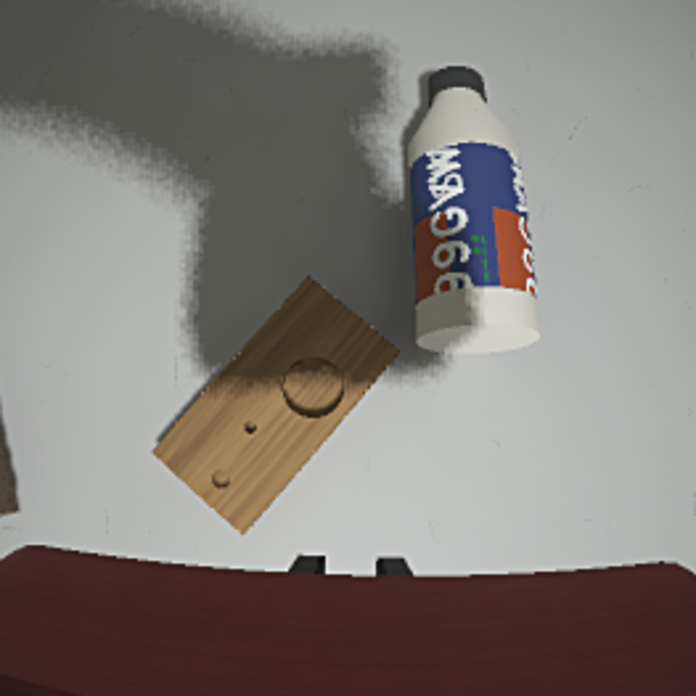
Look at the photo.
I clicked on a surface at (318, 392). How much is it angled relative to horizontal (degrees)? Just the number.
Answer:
0
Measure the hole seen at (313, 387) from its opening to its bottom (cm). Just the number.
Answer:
0.8
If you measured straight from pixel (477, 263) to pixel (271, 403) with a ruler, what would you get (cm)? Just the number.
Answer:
10.5
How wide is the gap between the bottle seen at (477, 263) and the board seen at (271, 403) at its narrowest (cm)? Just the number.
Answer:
0.9
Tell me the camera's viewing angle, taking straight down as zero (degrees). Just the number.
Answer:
13
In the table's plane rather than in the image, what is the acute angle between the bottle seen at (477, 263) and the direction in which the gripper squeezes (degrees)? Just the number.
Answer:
88
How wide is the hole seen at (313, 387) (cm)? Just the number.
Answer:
2.7
